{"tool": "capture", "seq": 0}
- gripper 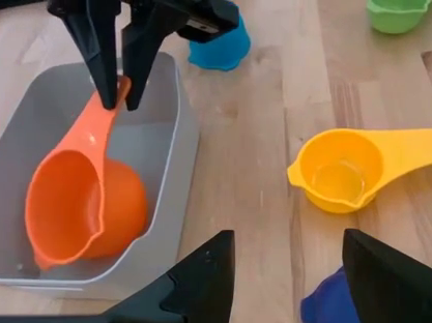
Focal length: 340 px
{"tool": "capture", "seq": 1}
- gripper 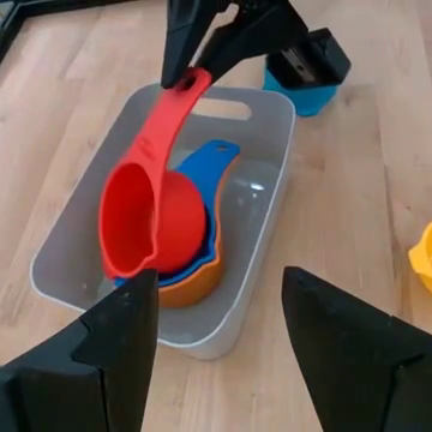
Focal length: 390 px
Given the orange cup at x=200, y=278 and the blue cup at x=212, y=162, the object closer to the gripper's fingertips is the orange cup.
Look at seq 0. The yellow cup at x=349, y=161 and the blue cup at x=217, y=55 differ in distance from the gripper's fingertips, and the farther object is the blue cup.
